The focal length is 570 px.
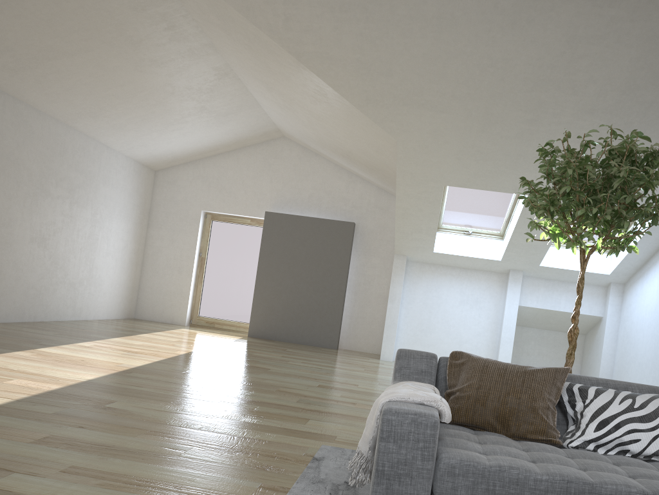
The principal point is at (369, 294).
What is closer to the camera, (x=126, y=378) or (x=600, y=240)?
(x=600, y=240)

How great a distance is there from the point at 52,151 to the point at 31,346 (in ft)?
11.0

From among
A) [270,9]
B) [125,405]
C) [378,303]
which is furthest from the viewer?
[378,303]

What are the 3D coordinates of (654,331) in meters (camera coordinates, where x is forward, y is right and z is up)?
(7.59, 3.80, -0.49)

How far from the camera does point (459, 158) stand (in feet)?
21.9

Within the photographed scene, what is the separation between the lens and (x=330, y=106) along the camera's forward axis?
6684mm

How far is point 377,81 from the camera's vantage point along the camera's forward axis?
5.75 meters

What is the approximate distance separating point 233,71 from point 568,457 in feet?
22.8

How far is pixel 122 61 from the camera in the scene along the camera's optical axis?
6724 millimetres

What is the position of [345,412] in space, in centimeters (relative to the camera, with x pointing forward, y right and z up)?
(453, -19, -93)

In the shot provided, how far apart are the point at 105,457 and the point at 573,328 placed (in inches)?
97.5

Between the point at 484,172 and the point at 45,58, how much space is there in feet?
16.8

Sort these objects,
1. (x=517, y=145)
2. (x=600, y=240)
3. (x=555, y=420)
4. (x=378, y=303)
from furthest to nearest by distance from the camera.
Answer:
(x=378, y=303), (x=517, y=145), (x=600, y=240), (x=555, y=420)

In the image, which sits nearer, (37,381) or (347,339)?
(37,381)

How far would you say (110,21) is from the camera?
5.93 meters

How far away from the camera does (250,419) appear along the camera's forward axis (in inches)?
152

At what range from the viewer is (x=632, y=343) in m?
8.26

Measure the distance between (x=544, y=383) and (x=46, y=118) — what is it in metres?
7.60

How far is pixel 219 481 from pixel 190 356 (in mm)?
4228

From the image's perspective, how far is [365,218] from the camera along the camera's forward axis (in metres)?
10.3

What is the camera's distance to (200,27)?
6.41m

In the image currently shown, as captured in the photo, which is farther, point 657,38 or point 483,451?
point 657,38

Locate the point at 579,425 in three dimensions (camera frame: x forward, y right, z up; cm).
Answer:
(243, 89, -55)
